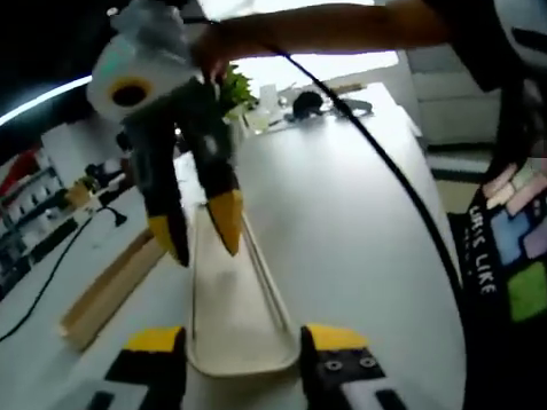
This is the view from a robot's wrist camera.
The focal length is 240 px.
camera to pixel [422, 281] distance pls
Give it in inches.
The picture puts pixel [422, 281] at a depth of 5 in.

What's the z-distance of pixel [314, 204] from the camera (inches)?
The depth of pixel [314, 204] is 10 in.

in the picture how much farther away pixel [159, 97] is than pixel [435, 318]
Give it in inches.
The depth gap between pixel [435, 318] and the farther pixel [159, 97] is 2 in.

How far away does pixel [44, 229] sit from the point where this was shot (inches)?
From the viewpoint of this photo, pixel [44, 229] is 70 in away.

